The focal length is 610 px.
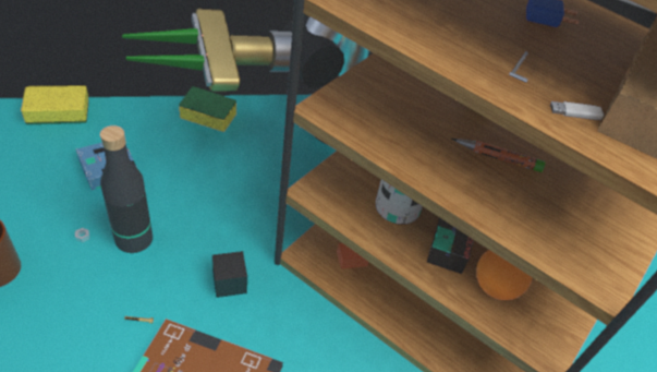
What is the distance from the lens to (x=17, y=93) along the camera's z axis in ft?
7.693

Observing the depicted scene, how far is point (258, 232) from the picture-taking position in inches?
40.95

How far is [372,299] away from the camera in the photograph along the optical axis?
0.954 metres

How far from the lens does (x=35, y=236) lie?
98.6 centimetres

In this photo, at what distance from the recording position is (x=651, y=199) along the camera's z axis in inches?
20.15

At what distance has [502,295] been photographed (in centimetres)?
75.9

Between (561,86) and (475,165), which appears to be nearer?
(561,86)

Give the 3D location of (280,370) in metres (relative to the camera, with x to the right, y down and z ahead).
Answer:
(-0.069, 0.266, 0.874)

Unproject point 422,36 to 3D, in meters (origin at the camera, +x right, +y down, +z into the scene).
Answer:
(0.096, -0.152, 0.627)

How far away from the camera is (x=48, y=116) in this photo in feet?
3.747

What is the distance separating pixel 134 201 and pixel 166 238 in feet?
0.416

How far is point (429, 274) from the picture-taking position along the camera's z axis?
80.8cm

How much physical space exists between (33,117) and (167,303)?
0.470 meters

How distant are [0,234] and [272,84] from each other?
1.724 m

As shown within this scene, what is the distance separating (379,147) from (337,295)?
31.0 centimetres
